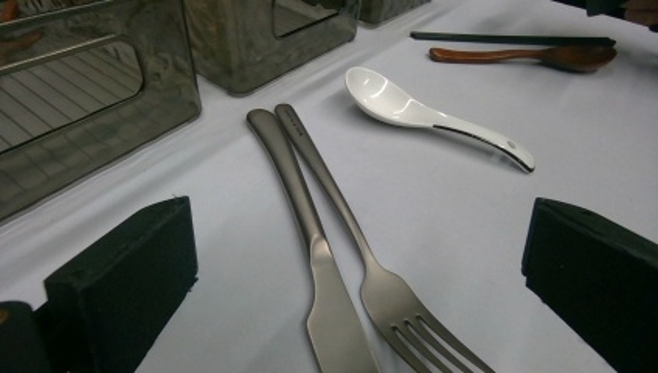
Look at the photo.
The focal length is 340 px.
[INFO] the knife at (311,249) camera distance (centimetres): 15.3
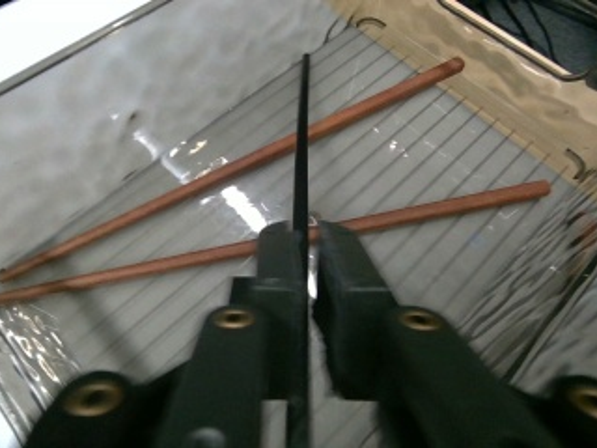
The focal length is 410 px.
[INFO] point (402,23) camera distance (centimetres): 23.4
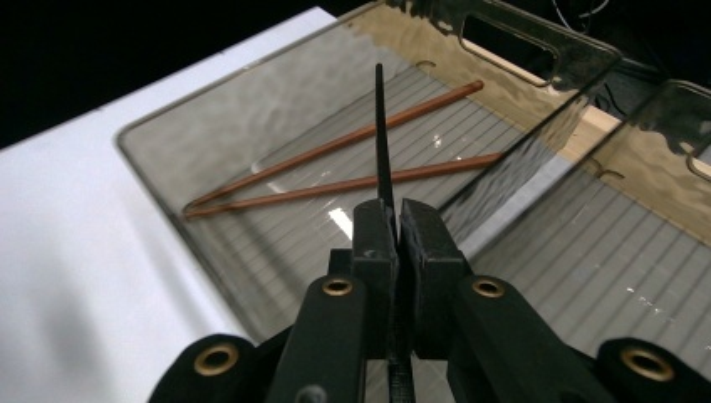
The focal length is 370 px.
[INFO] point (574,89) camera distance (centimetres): 24.4
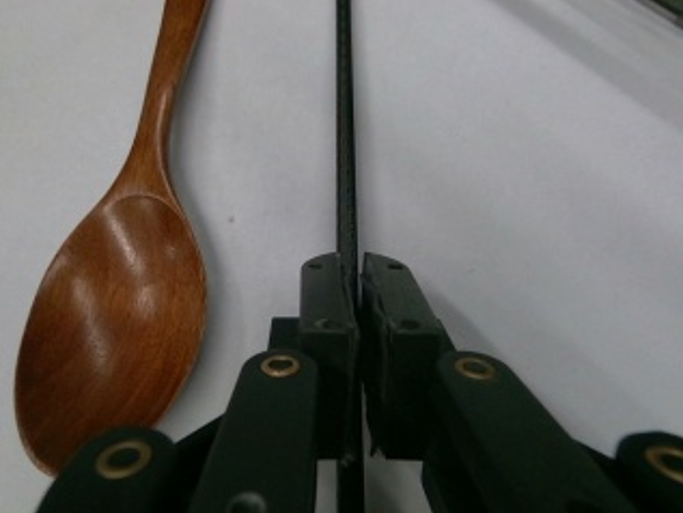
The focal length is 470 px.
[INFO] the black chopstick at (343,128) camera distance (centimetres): 13.0
